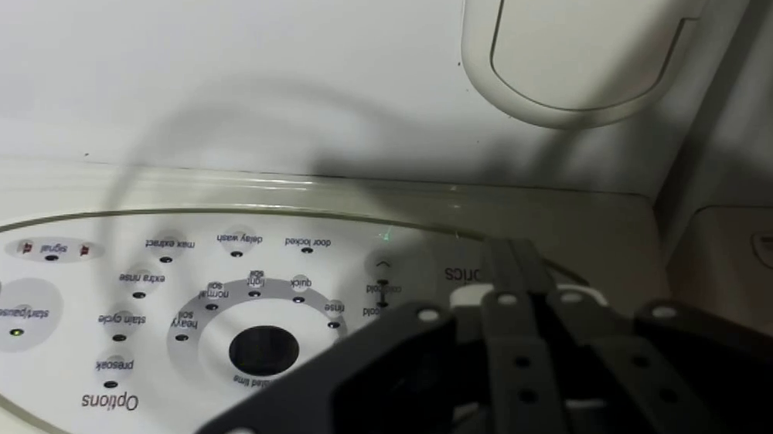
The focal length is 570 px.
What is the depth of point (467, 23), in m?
0.284
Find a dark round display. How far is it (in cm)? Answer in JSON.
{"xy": [266, 344], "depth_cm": 28.9}
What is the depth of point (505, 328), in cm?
11.5
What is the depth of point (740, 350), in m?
0.107
